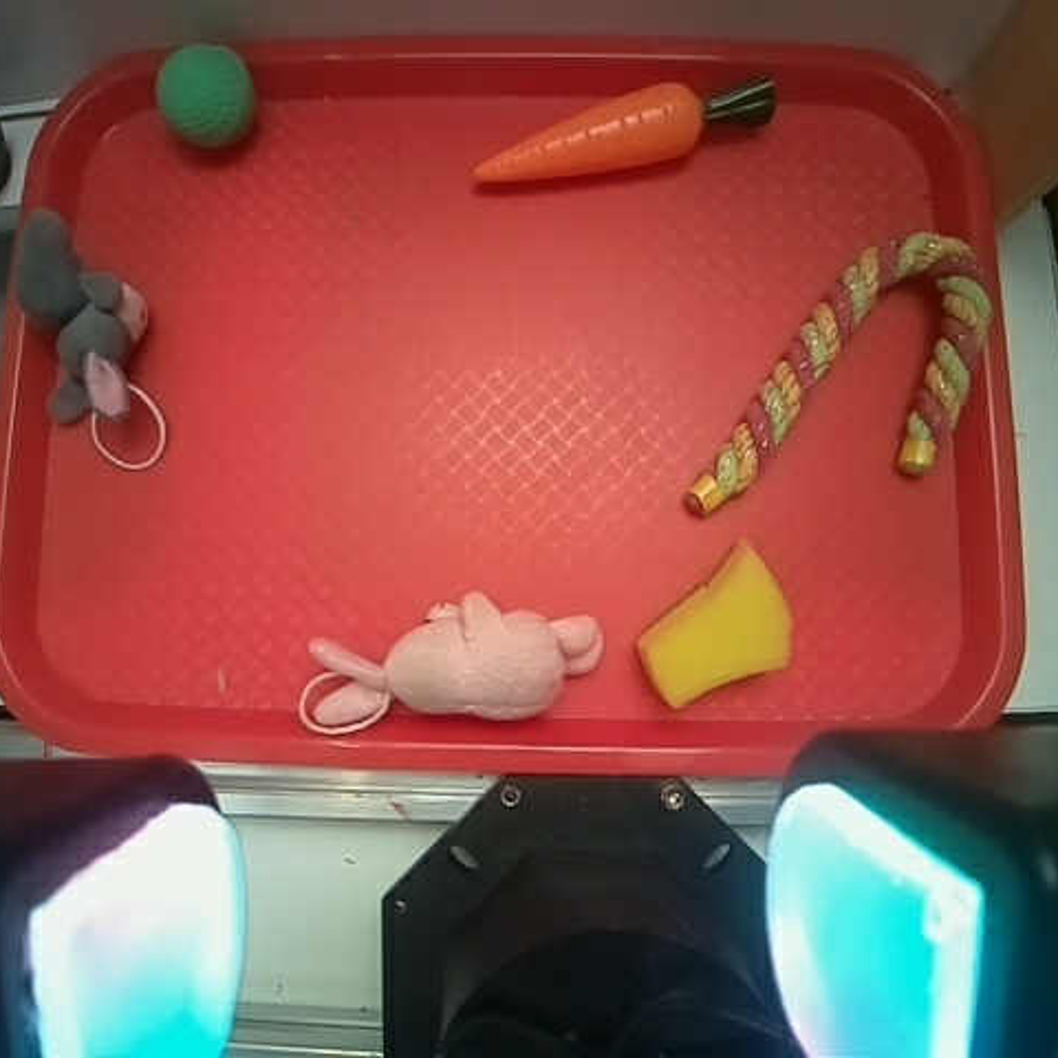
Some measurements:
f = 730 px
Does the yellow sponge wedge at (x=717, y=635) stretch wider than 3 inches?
nope
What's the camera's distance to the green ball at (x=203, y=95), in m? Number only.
0.310
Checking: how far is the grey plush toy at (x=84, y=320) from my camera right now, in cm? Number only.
29.8
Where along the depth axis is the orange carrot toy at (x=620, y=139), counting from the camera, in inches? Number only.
12.1
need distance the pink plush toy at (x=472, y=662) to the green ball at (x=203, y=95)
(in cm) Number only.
27.3
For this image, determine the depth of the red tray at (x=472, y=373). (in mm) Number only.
318
